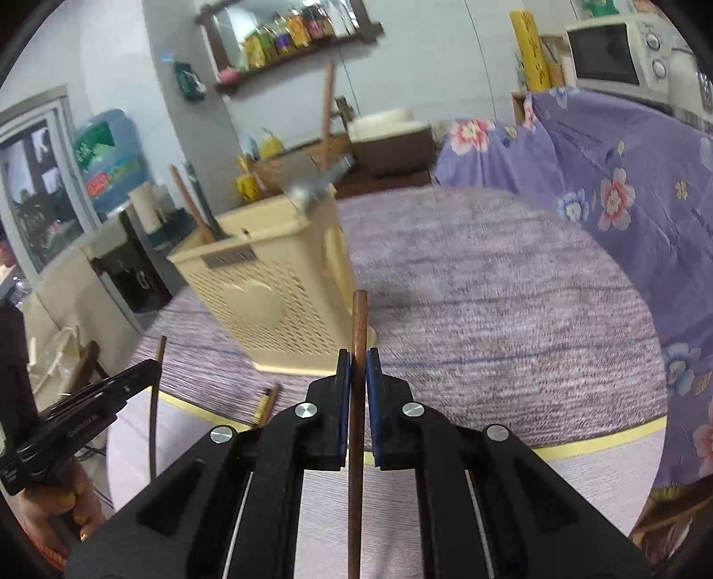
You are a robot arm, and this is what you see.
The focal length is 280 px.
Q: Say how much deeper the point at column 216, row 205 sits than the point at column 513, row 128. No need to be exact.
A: 14 inches.
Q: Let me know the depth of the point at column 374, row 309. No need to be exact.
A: 12 inches.
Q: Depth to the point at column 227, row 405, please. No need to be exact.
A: 10 inches.
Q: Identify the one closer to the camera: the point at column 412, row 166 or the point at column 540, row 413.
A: The point at column 540, row 413.
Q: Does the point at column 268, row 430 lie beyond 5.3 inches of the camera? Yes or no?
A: No.
